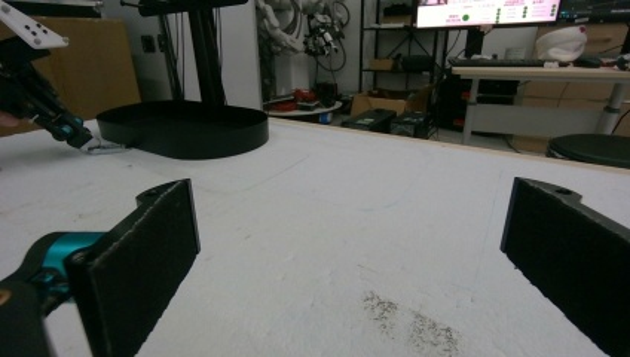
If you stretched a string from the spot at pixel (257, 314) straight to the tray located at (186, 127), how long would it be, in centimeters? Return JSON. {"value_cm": 42.5}
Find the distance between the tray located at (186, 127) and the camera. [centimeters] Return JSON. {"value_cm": 52.4}
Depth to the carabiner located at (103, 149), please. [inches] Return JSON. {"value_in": 16.7}
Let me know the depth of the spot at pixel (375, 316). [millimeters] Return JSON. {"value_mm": 166}
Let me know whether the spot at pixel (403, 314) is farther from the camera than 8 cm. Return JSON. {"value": true}
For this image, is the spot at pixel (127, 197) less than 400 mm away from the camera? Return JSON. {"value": true}
